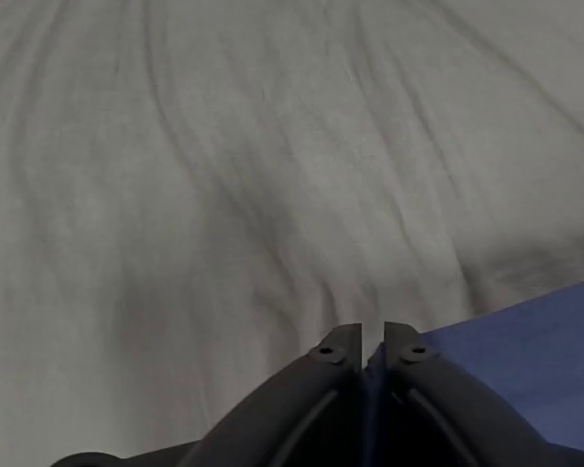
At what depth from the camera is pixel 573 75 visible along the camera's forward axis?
0.285m

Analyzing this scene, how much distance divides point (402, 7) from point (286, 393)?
0.371 metres

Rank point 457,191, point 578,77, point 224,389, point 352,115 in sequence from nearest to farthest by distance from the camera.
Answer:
1. point 224,389
2. point 457,191
3. point 352,115
4. point 578,77

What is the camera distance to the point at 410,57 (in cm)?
28.9

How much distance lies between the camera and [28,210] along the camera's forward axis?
0.222 meters

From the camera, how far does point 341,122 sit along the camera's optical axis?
25.3 centimetres

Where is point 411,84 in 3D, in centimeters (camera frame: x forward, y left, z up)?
(27.3, -9.0, 11.3)

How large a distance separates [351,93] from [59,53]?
0.271 meters

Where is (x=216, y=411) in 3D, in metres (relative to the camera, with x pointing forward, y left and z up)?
(0.175, 0.037, -0.084)

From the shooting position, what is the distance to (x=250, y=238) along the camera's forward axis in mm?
215

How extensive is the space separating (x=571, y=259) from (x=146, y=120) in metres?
0.298

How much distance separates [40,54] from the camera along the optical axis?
30.0 centimetres

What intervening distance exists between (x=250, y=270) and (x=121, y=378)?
0.088 metres

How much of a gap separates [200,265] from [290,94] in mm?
138

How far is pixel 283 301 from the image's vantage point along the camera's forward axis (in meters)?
0.199

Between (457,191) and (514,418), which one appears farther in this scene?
(457,191)

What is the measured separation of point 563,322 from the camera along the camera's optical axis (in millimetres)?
125

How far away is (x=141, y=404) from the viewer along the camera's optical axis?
17.6cm

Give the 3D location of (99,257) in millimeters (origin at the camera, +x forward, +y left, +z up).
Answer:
(210, 109, -17)

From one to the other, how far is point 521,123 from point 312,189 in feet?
0.571

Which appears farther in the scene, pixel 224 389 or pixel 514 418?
pixel 224 389

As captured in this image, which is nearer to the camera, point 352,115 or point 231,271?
point 231,271

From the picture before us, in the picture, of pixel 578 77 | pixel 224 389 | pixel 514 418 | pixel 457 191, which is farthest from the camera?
pixel 578 77
